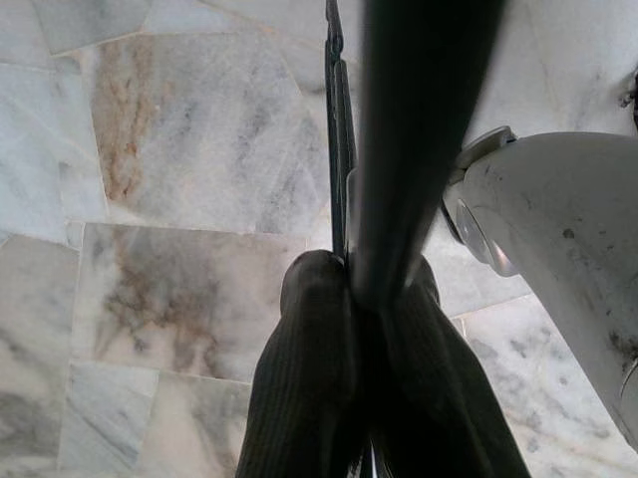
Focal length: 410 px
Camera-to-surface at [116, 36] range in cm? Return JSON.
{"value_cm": 66.9}

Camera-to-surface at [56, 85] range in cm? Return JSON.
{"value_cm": 71.7}

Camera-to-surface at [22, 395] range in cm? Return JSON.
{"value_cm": 96.3}

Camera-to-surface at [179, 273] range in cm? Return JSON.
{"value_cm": 78.8}

